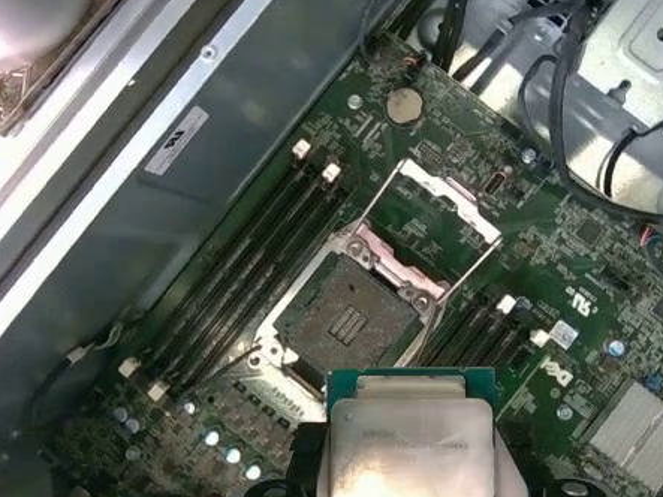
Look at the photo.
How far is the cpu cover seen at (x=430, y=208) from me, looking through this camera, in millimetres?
approx. 324 mm
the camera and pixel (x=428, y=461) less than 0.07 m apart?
no
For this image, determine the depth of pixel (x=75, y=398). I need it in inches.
approx. 13.2 in
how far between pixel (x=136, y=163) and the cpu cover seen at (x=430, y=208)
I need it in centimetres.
approx. 17.8 cm
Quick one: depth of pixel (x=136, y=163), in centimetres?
approx. 18.9 cm
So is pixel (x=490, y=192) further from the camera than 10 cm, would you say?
yes
